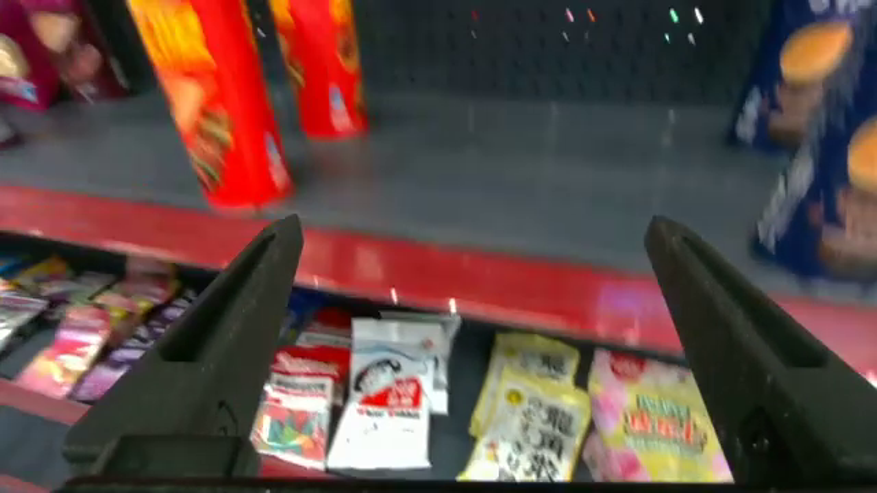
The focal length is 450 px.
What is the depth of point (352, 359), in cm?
69.3
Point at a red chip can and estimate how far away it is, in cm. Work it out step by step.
Position in the image: (315, 22)
Edges: (287, 72), (359, 60)
Span in the image = sqrt((359 - 287)**2 + (72 - 60)**2) = 73 px
True span ~ 6.5 cm
Depth = focal length * true span / span in the image = 450 * 6.5 / 73 = 40.1 cm
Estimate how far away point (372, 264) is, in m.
0.305
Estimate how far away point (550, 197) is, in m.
0.341
